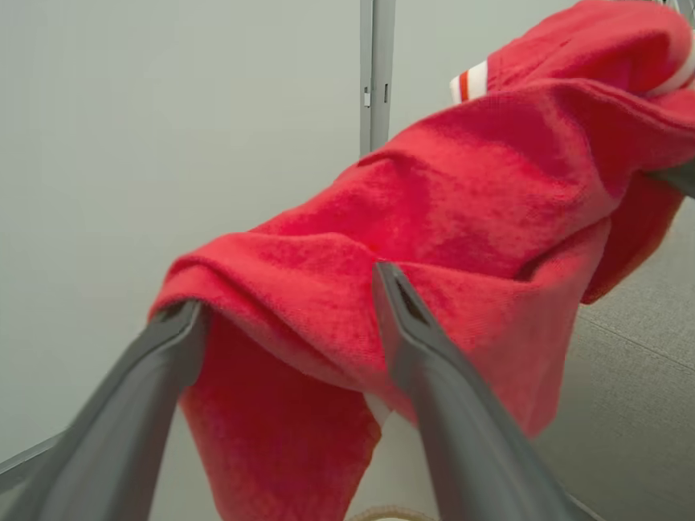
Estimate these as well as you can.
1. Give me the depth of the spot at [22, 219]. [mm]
Approximately 428 mm.
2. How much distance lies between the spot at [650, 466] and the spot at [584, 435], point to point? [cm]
About 5.9 cm, straight-line.
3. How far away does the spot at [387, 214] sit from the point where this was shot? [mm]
That's 126 mm.
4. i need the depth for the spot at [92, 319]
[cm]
About 54.2 cm from the camera.
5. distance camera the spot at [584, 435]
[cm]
Roughly 46.2 cm from the viewpoint.
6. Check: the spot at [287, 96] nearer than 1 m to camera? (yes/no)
yes
